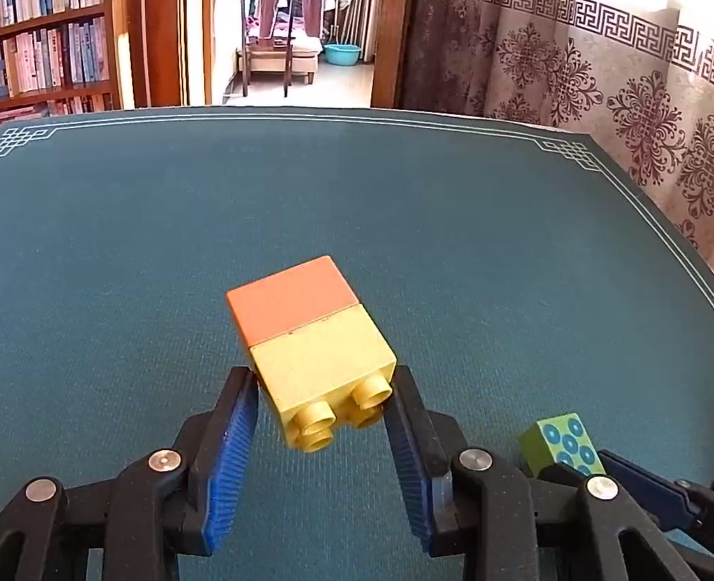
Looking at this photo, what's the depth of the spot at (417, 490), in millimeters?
80 mm
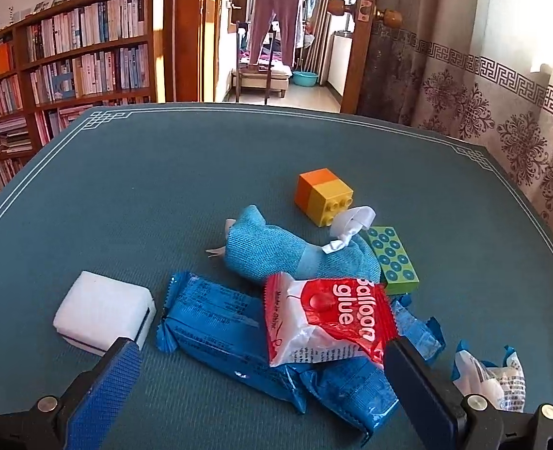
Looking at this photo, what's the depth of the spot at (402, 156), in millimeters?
392 mm
